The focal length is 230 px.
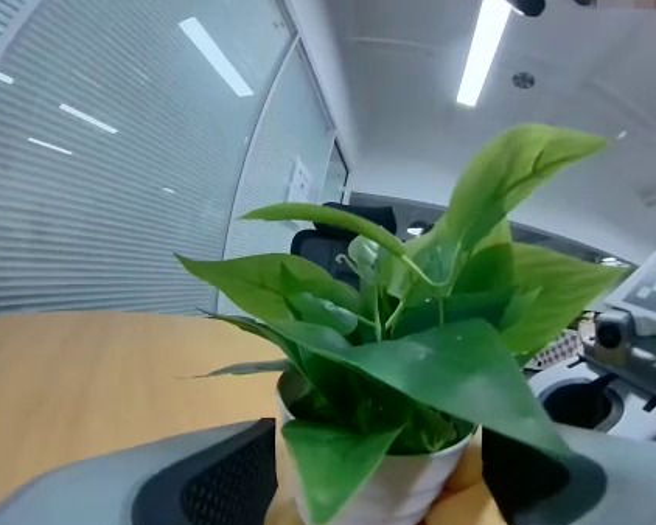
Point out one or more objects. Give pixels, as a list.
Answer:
- flower pot [384, 500]

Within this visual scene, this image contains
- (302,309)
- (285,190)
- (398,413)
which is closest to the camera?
(398,413)

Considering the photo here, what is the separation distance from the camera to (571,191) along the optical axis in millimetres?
2365

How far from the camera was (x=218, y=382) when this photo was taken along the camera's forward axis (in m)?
0.28

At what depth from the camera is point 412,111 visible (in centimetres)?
281.9

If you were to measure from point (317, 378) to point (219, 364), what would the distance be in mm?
336

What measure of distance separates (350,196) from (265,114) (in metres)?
2.41

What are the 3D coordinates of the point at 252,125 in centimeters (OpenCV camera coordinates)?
(-43.5, -76.3, 127.1)

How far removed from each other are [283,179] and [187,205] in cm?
85.2

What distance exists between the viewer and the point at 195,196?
101.5 cm

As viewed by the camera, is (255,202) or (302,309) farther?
(255,202)

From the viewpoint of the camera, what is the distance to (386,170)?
3303 mm

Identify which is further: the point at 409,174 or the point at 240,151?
the point at 409,174

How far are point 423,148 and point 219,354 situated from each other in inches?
140.98

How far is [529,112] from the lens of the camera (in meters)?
2.02

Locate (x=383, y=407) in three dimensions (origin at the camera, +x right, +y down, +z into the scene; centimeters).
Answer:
(1.7, 4.9, 6.8)

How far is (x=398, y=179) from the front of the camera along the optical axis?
3.25 m

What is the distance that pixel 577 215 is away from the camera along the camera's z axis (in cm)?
235.7
